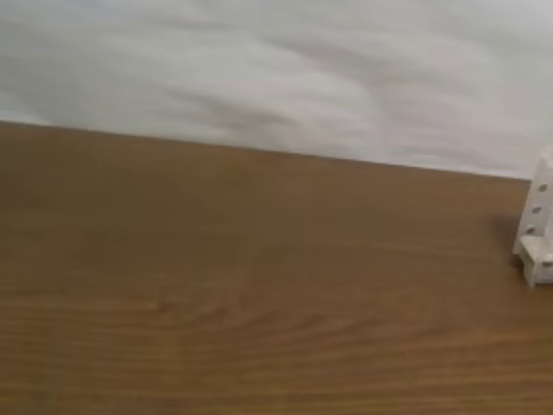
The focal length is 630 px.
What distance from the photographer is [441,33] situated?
1.860ft

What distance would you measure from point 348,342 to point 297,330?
33 mm

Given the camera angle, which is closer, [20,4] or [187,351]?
[187,351]

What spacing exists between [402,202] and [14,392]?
345 mm

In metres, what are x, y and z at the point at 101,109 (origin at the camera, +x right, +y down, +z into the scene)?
(-0.161, -0.092, 0.641)

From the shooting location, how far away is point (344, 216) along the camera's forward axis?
1.748 ft

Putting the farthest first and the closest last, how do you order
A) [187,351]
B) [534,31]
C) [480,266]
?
[534,31], [480,266], [187,351]

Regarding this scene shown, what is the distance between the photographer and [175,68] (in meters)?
0.613

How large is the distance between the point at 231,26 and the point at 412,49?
16.4cm

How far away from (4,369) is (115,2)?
35.2 centimetres

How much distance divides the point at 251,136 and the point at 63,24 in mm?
189

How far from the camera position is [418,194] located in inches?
22.68

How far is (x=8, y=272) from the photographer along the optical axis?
1.436 feet

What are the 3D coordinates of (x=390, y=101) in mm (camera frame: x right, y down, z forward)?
(112, -102, 603)

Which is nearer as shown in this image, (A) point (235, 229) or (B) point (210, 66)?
(A) point (235, 229)

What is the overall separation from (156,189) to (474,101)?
11.99 inches

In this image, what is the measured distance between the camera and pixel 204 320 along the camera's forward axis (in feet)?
1.316

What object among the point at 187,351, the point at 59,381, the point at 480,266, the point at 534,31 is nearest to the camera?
the point at 59,381

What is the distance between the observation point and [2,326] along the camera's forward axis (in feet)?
1.277

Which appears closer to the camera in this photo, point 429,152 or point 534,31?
point 534,31

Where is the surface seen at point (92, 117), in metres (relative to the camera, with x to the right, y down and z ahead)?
(-0.171, -0.085, 0.647)

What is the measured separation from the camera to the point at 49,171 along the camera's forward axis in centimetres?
56.8

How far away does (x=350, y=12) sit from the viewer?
56.9 cm
